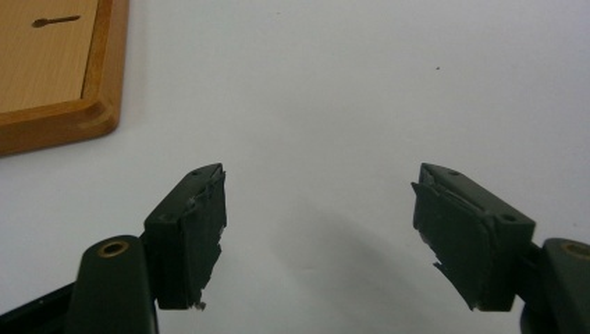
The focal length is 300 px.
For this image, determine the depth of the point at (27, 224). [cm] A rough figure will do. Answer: 14
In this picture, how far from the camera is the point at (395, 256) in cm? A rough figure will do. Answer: 13
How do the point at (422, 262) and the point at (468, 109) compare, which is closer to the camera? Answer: point at (422, 262)
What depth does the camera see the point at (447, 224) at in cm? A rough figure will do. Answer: 8
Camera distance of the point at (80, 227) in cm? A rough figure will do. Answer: 14
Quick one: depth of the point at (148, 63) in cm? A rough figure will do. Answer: 20
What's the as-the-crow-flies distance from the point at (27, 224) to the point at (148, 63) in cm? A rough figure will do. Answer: 12
